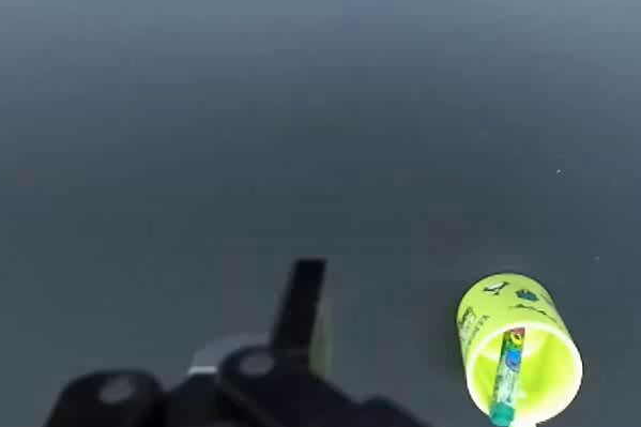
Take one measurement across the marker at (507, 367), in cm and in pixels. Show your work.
True size ~ 7.5 cm
Endpoints: (500, 426), (512, 329)
Apparent size = sqrt((512 - 500)**2 + (426 - 329)**2) = 98 px
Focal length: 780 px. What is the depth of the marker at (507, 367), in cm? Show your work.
Depth = focal length * true size / apparent size = 780 * 7.5 / 98 = 59.7 cm
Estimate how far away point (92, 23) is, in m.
0.596
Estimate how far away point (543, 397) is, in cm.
61.3
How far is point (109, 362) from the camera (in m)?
0.684
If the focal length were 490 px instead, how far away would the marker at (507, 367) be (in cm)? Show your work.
Depth = focal length * true size / apparent size = 490 * 7.5 / 98 = 37.5 cm
